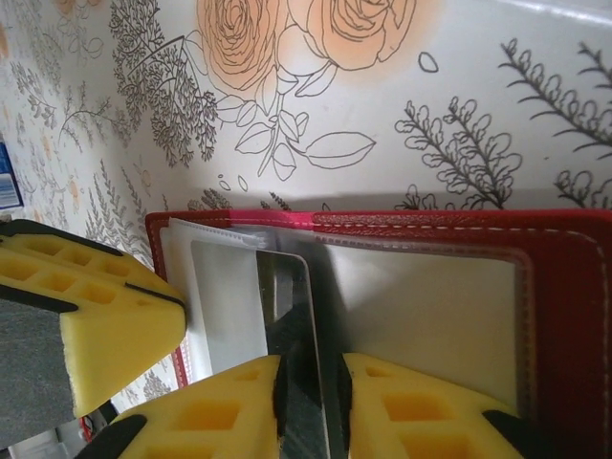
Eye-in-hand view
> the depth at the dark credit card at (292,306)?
4 inches
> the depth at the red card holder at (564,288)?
2 inches
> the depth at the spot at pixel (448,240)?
3 inches
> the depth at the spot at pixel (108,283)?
5 inches
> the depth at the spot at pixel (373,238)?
3 inches
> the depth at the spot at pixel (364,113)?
3 inches
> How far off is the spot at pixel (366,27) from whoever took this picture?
3 inches
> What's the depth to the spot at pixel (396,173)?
3 inches
